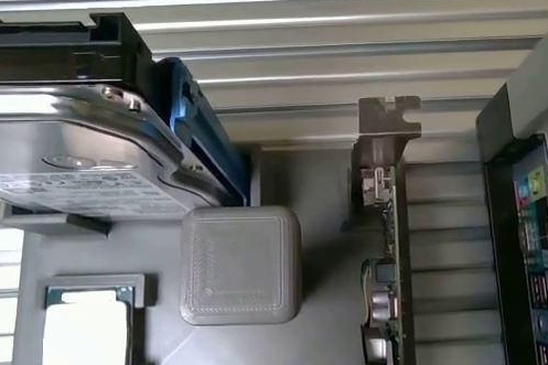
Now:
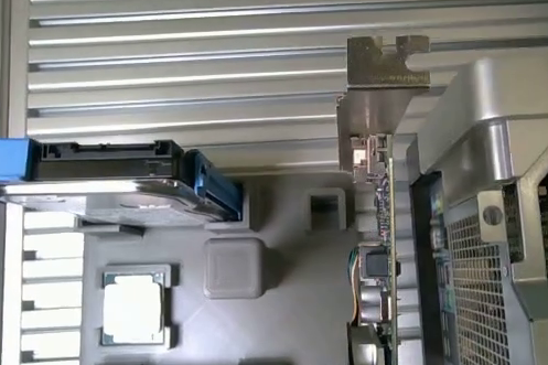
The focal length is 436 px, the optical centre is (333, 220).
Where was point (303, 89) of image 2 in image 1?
[333, 40]
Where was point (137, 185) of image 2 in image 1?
[58, 101]
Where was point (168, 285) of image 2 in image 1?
[139, 304]
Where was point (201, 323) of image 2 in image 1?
[188, 361]
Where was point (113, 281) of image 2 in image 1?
[59, 300]
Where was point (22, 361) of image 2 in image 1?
out of view
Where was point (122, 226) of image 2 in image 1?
[73, 216]
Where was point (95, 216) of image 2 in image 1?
[22, 194]
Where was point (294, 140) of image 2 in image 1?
[321, 106]
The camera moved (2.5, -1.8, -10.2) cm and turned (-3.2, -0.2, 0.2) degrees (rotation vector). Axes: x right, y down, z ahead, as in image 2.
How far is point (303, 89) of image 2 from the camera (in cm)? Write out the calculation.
Same point in image 1: (333, 40)
Lens distortion: small
Corrected for the turn = (333, 40) rotated by (3.2, 0.2, -0.2) degrees = (334, 11)
Disparity in y = 11 - 89 = -78 px
Pixels from centre = 11 - 220 = -209 px
Depth = (focal length * move down - pixels from centre * move ahead) / disparity = (436 * (-1.8) - (-209) * (-10.2)) / (-78) = (-784.8 - 2131.8) / (-78) = -2916.6 / (-78) = 37.4 cm
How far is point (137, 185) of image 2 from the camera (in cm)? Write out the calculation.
Same point in image 1: (58, 101)
Lens distortion: small
Corrected for the turn = (58, 101) rotated by (3.2, 0.2, -0.2) degrees = (55, 76)
Disparity in y = 76 - 185 = -109 px
Pixels from centre = 76 - 220 = -144 px
Depth = (focal length * move down - pixels from centre * move ahead) / disparity = (436 * (-1.8) - (-144) * (-10.2)) / (-109) = (-784.8 - 1468.8) / (-109) = -2253.6 / (-109) = 20.7 cm
